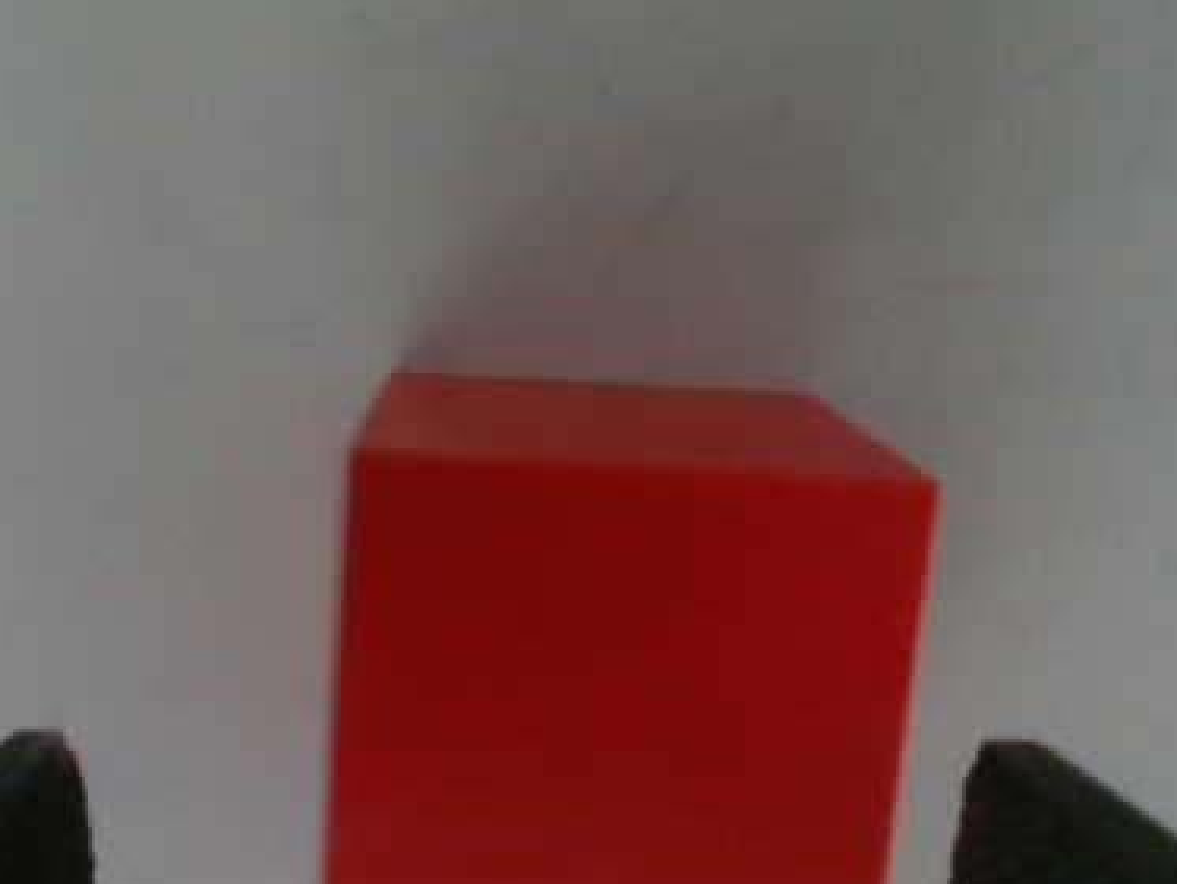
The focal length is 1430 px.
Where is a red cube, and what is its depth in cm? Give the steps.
Pixel: (635, 550)
Edge pixels: (340, 677), (903, 712)
Apparent span = √((903 − 340)² + (712 − 677)²) = 564 px
True span ≈ 5.1 cm
Distance from the camera = focal length × true span ÷ apparent span = 1430 × 5.1 ÷ 564 = 12.9 cm
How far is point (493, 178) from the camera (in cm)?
16.2
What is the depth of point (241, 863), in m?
0.181
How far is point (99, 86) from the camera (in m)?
0.160
